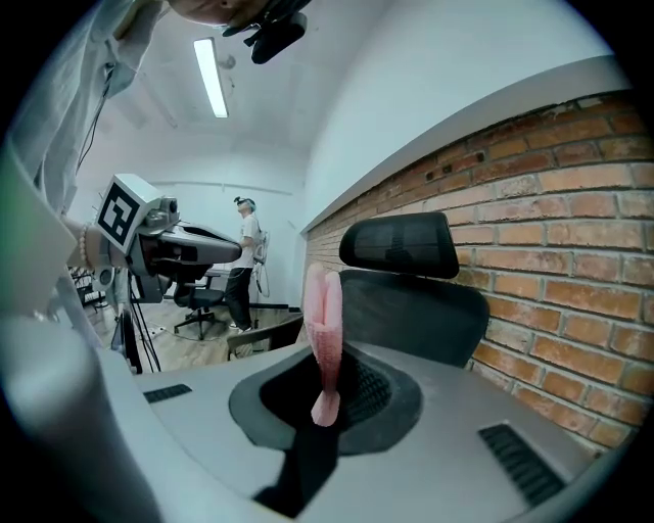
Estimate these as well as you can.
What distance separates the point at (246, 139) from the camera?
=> The point at (246, 139) sits about 8.1 feet away.
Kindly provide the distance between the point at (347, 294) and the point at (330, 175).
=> About 3.5 feet, straight-line.
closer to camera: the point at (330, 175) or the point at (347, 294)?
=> That's the point at (347, 294).
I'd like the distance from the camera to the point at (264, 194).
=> Maybe 8.8 feet.
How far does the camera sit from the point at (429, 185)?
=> Depth: 1.6 feet.
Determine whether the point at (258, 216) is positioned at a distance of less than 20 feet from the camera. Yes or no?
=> Yes
